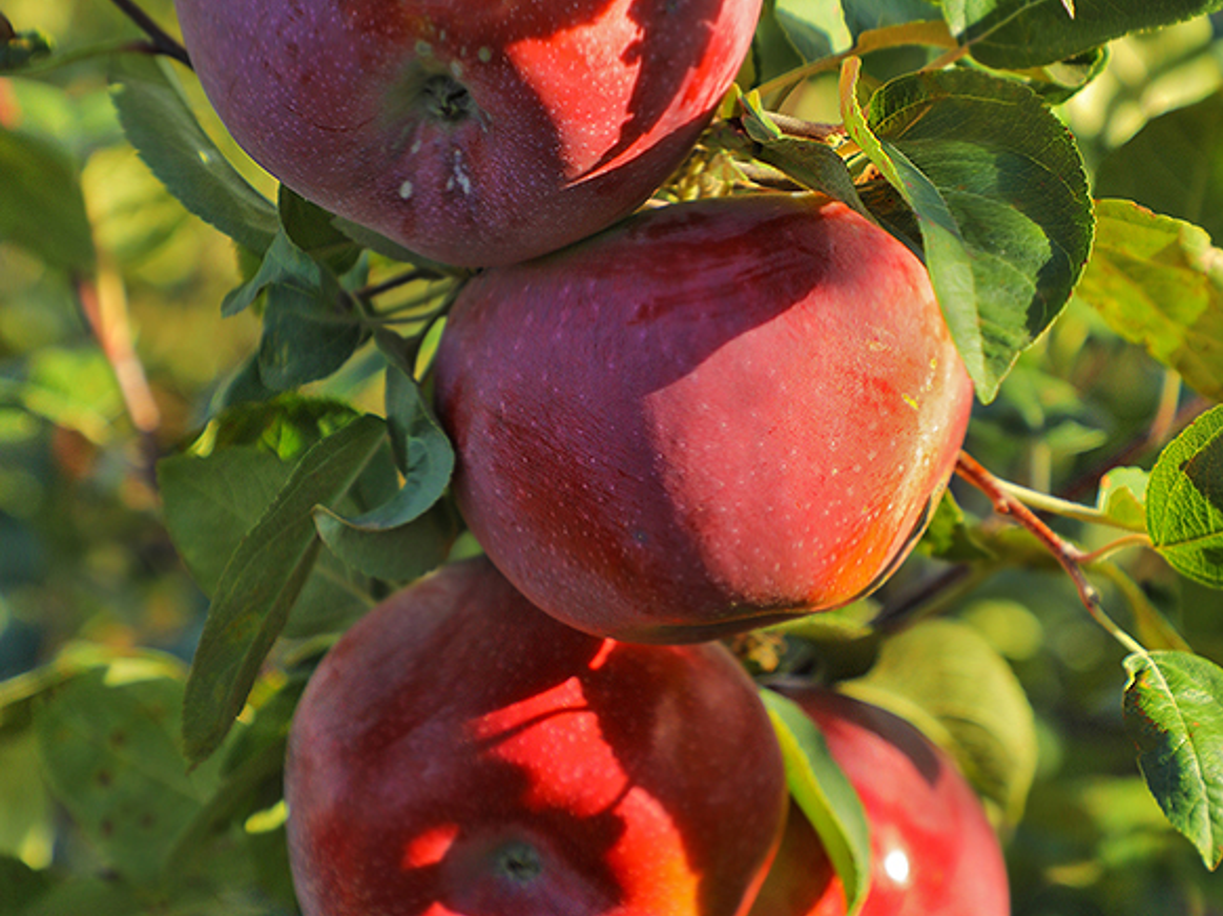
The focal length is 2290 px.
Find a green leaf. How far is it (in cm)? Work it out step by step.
Position in the image: (265, 583)
Endpoints: (185, 751), (358, 419)
Size in the image = √((358 - 185)² + (751 - 419)²) = 374 px
Real size ≈ 5.3 cm
Depth = focal length × real size / size in the image = 2290 × 5.3 / 374 = 32.5 cm
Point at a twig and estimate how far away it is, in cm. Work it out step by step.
Position in the image: (1045, 538)
Endpoints: (961, 450), (1139, 650)
Size in the image = √((1139 - 961)² + (650 - 450)²) = 268 px
Real size ≈ 4.0 cm
Depth = focal length × real size / size in the image = 2290 × 4.0 / 268 = 34.2 cm
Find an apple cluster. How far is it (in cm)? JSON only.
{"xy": [589, 408], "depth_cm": 30.5}
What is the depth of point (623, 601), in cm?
31.1
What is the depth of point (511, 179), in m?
0.300
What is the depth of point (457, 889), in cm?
34.6
